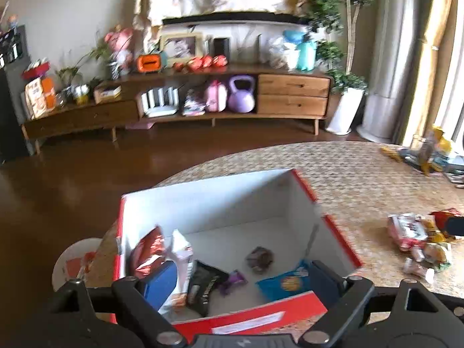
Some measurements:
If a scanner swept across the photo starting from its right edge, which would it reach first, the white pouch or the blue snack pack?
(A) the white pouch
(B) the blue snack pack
B

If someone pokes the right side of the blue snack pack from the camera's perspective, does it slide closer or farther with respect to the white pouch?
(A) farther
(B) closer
B

